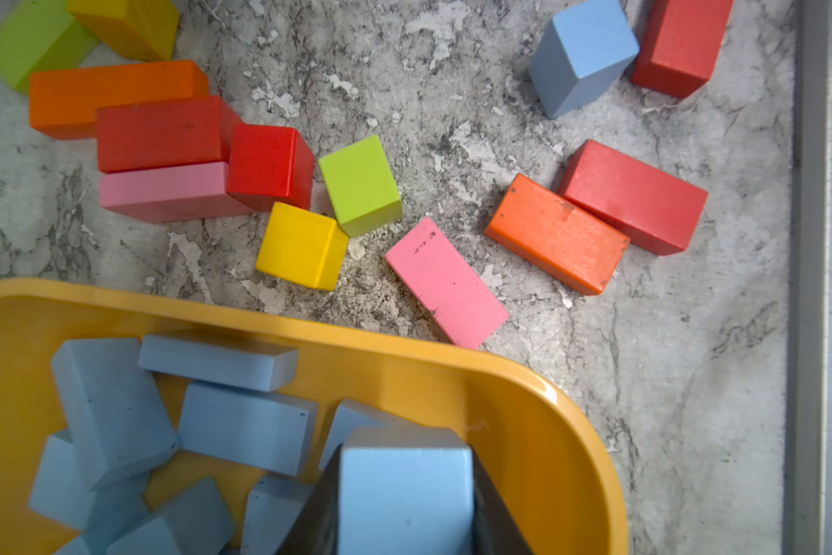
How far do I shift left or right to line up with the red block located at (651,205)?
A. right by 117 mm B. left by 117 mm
A. right by 117 mm
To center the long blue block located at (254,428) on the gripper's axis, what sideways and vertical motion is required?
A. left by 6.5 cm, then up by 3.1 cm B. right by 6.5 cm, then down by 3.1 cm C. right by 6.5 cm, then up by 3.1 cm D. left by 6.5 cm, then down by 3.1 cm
D. left by 6.5 cm, then down by 3.1 cm
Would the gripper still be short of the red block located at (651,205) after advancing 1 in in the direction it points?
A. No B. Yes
B. Yes
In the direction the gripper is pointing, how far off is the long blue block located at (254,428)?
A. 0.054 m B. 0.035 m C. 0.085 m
B. 0.035 m
